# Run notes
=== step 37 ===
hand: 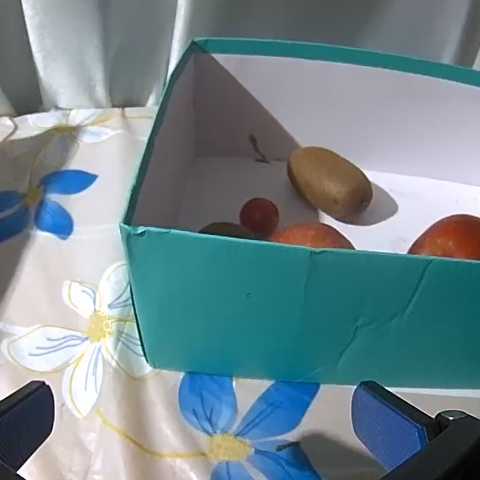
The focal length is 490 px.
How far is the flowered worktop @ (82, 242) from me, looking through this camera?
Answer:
~0.34 m
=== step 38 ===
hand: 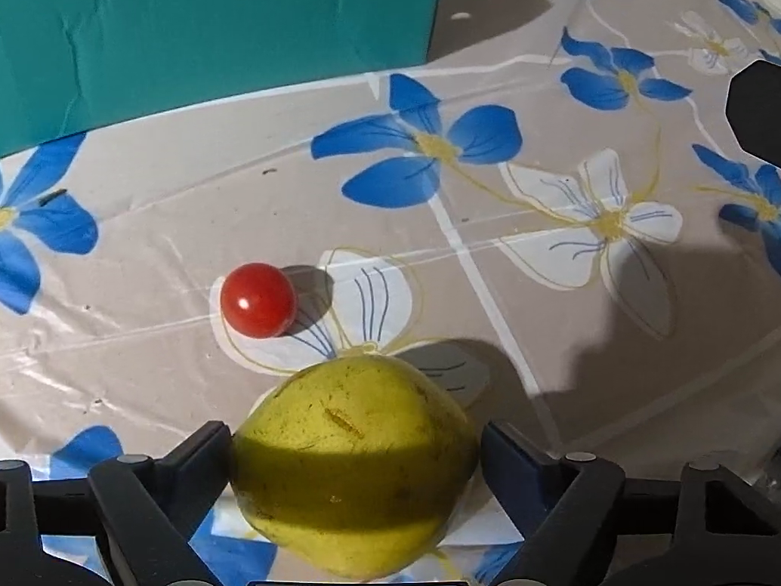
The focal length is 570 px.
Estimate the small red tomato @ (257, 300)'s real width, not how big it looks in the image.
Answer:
~0.03 m
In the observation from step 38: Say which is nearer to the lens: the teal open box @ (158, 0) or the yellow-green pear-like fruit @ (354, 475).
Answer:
the yellow-green pear-like fruit
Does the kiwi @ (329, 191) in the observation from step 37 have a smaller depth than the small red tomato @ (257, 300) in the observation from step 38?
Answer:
no
